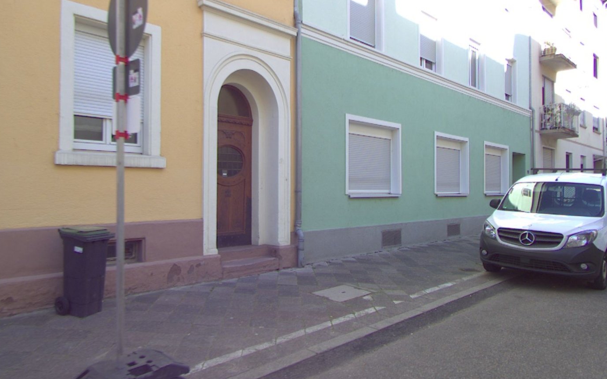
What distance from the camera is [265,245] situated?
7.64 metres

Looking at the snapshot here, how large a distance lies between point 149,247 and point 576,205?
26.2 feet

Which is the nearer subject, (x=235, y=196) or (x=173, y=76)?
(x=173, y=76)

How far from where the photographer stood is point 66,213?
4975 mm

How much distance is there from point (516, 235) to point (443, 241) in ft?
13.1

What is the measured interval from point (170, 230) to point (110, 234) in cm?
123

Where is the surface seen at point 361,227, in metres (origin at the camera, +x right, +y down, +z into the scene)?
(1.19, 0.77, 9.37)

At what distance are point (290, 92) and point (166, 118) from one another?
8.65 ft

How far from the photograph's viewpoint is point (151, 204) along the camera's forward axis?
5805mm

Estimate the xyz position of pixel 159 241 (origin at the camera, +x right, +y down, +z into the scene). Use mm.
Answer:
(-1991, 684, 5825)

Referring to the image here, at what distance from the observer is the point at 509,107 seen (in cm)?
1606

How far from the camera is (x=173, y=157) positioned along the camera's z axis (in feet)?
19.9

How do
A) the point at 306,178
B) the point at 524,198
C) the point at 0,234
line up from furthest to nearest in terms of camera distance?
1. the point at 524,198
2. the point at 306,178
3. the point at 0,234

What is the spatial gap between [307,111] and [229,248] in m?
2.88

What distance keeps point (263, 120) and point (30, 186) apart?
13.5 ft

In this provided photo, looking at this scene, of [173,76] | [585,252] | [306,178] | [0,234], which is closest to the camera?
[0,234]

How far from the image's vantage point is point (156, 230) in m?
5.81

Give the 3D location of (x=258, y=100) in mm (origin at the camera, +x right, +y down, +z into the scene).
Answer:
(-814, -1534, 7735)

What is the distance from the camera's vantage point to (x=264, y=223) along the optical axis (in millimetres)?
7839

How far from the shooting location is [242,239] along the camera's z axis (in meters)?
7.69

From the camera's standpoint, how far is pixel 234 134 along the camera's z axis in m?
7.51
